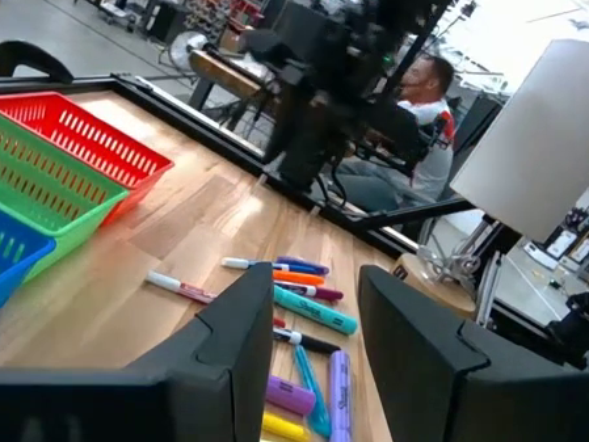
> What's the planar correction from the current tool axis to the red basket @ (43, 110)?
0.268 meters left and 0.004 meters up
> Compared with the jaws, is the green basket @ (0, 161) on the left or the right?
Left
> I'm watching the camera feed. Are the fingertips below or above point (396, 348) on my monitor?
Above
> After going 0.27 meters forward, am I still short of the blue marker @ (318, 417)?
No
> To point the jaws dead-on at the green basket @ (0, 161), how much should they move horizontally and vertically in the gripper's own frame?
0.257 meters left and 0.028 meters down
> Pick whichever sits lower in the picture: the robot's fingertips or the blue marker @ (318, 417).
The blue marker @ (318, 417)
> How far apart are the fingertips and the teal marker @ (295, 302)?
Roughly 0.347 meters
